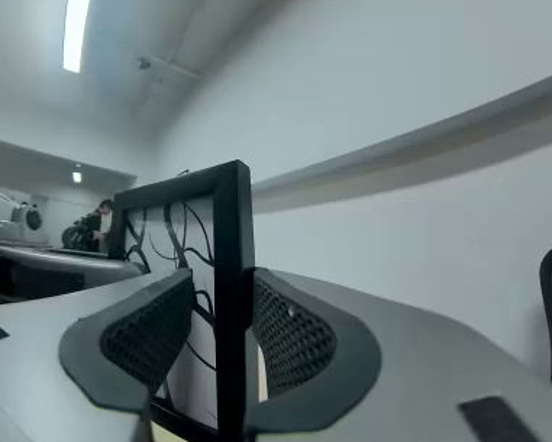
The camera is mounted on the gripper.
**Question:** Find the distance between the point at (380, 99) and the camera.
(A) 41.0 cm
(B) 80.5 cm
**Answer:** B

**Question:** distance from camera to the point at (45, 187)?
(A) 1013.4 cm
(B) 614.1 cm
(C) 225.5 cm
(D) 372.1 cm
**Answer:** C

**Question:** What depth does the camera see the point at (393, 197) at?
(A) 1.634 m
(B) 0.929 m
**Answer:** B

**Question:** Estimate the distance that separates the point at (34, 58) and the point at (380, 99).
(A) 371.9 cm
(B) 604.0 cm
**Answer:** A

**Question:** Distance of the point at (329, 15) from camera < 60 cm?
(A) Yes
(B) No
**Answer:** B

